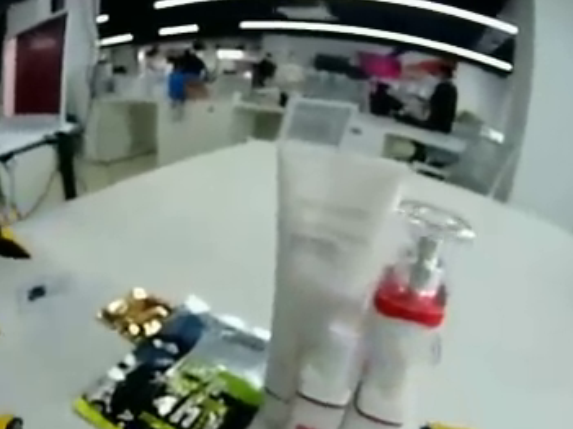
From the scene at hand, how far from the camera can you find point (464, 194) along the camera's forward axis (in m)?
0.907

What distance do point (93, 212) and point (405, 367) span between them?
0.529m

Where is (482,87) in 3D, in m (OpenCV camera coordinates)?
(2.763, -1.819, 4.010)

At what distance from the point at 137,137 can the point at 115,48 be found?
1.888 m

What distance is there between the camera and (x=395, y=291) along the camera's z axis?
0.157 meters

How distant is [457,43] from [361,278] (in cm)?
491.1

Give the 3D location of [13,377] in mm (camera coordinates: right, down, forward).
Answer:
(-217, 128, 191)

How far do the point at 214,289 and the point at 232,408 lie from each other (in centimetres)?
15.7

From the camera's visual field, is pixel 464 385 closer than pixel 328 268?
No

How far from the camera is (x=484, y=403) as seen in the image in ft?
0.788

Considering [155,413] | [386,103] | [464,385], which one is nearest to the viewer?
[155,413]

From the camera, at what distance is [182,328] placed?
0.929ft

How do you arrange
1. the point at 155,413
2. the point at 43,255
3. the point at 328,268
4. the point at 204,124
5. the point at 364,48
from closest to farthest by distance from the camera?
the point at 328,268
the point at 155,413
the point at 43,255
the point at 204,124
the point at 364,48

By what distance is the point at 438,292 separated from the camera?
0.508 ft

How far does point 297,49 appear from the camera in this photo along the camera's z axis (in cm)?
426.6

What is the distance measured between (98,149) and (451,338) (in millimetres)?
3663

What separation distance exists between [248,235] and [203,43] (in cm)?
462.8

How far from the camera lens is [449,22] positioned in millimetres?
3685

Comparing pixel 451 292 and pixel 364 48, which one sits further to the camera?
pixel 364 48

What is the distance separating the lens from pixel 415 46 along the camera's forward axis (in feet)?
12.901

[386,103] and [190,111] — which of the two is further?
[386,103]

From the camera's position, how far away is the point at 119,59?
4119mm

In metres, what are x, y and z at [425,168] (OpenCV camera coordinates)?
(0.994, -0.345, 2.321)
